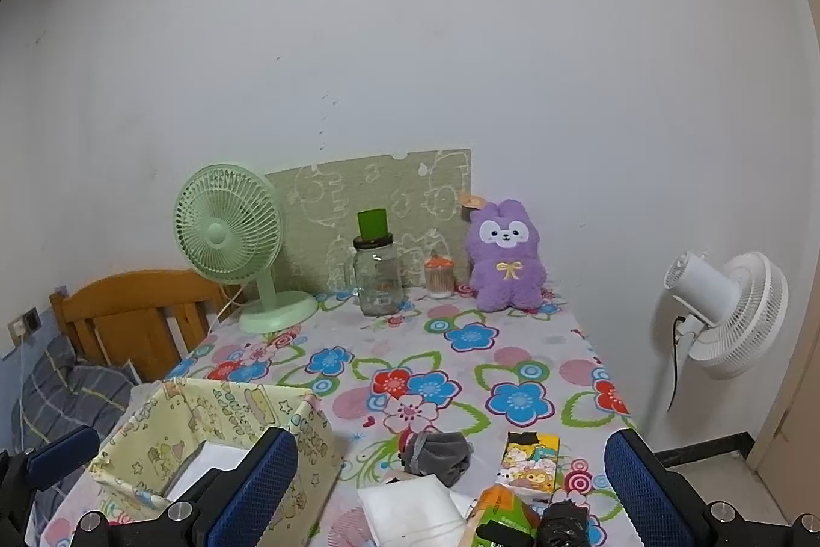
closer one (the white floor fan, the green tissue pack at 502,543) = The green tissue pack
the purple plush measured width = 12.8 centimeters
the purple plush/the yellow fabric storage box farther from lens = The purple plush
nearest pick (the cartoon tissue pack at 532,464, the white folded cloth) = The white folded cloth
